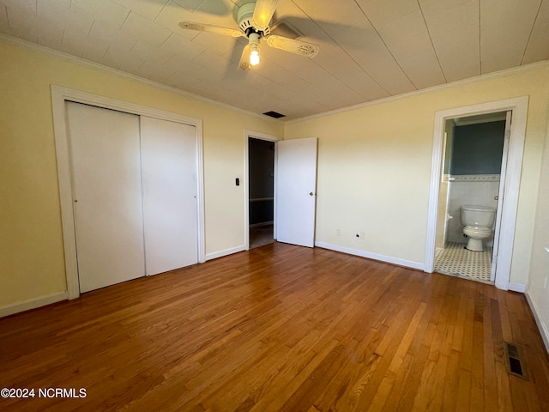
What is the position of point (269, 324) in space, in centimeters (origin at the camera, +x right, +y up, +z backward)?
(-4, -99, -186)

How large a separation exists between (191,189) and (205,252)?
957 millimetres

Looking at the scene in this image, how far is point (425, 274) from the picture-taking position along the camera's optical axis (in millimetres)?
2871

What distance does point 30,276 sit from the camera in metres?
2.03

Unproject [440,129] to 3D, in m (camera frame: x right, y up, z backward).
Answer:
(2.03, 0.94, -2.72)

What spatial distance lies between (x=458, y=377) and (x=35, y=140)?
12.1 ft

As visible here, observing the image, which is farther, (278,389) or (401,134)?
(401,134)

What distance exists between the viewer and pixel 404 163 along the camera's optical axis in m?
3.04

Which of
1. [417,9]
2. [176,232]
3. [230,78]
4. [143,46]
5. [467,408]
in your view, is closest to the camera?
[467,408]

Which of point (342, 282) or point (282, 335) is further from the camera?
point (342, 282)

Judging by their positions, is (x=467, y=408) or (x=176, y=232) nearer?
(x=467, y=408)

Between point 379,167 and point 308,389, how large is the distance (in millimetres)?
2889

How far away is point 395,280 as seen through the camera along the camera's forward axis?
2695mm

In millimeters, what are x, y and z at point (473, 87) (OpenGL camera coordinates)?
(2235, 1322, -2490)

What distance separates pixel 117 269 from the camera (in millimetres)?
2555

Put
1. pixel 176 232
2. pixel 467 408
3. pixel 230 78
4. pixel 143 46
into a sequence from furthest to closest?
pixel 176 232 → pixel 230 78 → pixel 143 46 → pixel 467 408

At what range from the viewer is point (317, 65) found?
2.21 meters

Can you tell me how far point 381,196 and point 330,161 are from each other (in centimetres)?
101

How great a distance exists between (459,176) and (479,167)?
32cm

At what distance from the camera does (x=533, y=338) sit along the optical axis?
169cm

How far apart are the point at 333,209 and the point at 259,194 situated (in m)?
2.79

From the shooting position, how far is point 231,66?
2.24 m

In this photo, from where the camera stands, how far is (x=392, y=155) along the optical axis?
313 cm
